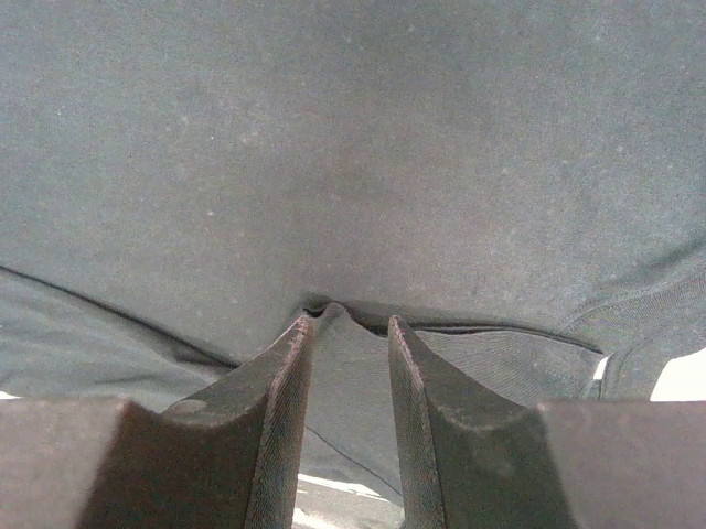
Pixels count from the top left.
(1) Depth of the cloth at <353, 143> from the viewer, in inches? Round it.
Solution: 8
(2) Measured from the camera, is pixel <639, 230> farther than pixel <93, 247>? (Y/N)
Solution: N
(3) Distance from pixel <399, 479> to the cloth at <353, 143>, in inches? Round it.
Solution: 10
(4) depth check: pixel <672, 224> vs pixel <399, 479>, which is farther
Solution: pixel <399, 479>
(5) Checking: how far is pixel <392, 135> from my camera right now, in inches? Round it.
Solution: 8
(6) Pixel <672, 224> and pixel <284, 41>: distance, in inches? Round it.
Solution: 8
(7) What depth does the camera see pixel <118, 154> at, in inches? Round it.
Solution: 8
